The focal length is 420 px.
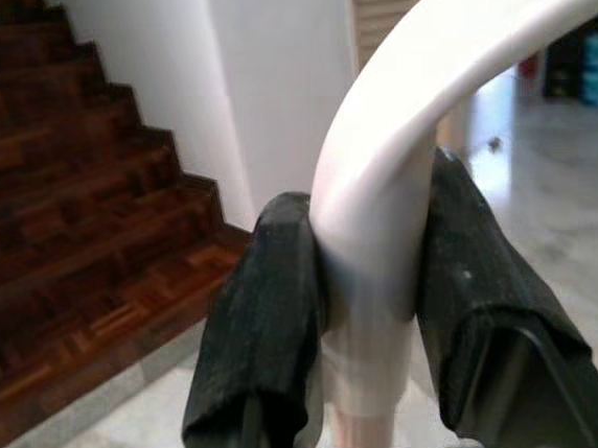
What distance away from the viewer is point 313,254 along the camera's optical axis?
0.070 metres

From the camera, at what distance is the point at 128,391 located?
1143mm

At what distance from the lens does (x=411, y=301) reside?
0.080 metres

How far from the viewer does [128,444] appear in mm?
1040

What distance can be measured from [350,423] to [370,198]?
0.071 m

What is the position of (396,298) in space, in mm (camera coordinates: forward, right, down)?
(78, 18, 13)

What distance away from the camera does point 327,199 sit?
0.225 feet

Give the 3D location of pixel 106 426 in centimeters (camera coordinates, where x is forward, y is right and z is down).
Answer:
(108.8, -47.8, 50.2)

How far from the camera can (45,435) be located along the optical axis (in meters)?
1.032

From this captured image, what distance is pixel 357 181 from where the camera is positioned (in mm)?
64

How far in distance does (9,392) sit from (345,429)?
3.839ft

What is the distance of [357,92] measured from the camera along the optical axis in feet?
0.214

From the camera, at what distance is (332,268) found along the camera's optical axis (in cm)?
7.4

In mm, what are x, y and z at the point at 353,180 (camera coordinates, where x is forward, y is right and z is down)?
(64, 8, -7)

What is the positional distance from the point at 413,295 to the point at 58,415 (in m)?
1.208

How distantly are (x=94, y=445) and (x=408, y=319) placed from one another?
3.958 feet
